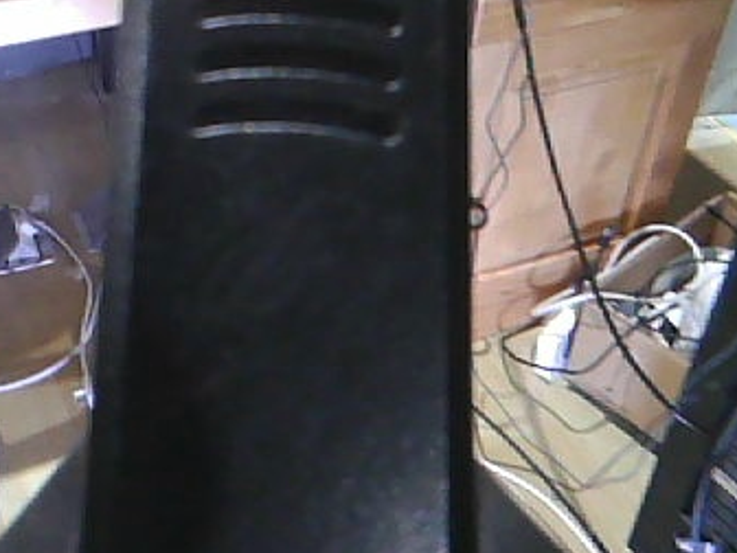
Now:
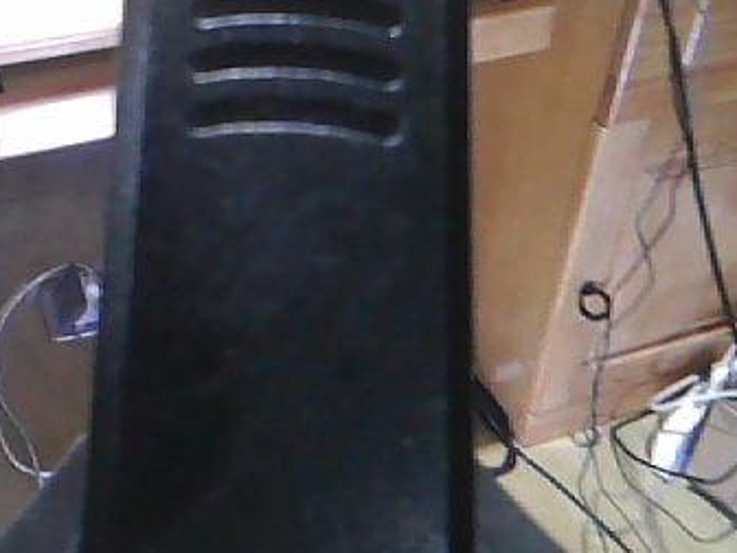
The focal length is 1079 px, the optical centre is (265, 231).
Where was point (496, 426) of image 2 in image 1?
hidden
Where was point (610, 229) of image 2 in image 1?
[485, 145]
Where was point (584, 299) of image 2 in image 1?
hidden
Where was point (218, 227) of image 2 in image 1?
moved
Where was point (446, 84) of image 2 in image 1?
on the gripper
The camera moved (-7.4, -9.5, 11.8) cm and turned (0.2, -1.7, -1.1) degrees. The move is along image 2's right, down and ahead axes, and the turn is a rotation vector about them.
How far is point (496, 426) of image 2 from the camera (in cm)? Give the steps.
Same point in image 1: hidden, so can't triangulate
Estimated depth ≈ 146.1 cm
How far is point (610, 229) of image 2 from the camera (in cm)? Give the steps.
Same point in image 1: (485, 145)
Lens distortion: small
Corrected for the turn = (485, 145) rotated by (-0.2, 1.7, 1.1) degrees = (520, 153)
Disparity in x = 520 - 610 = -90 px
Pixels from centre = 520 - 265 = 255 px
Depth = (focal length · move right - pixels from centre · move ahead) / disparity = (1079 · (-7.4) - 255 · 11.8) / (-90) = (-7984.6 - 3009) / (-90) = -10993.6 / (-90) = 122.2 cm
